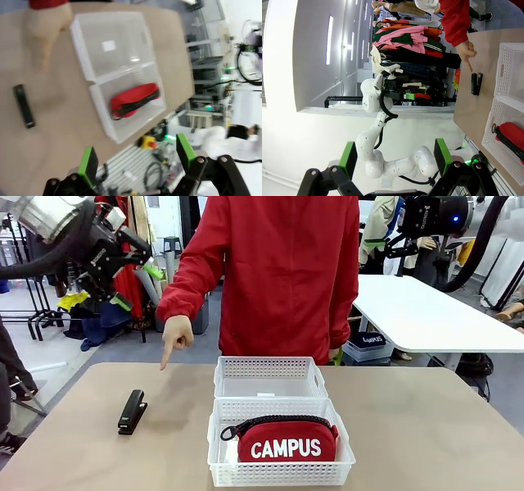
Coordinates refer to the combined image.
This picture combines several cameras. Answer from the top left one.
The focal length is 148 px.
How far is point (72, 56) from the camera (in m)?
0.430
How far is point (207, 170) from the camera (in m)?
0.082
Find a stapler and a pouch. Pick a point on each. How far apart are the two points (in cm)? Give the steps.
Stapler: pixel (23, 105), depth: about 31.1 cm
Pouch: pixel (135, 100), depth: about 53.8 cm
Offset in the image plane: about 29.1 cm
Depth offset = 53.8 - 31.1 = 22.7 cm
Straight-line distance = sqrt(offset in the image plane^2 + depth offset^2) = sqrt(29.1^2 + 22.7^2) = 36.9 cm
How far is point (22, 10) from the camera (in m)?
0.285
